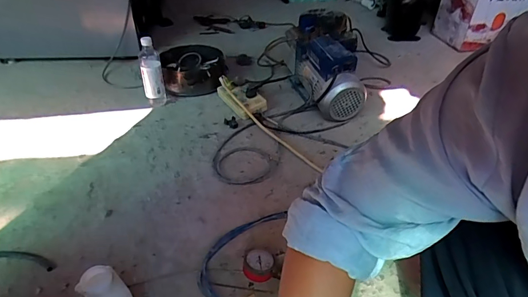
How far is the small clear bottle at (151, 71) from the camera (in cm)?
115.5
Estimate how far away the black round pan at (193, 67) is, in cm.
130.4
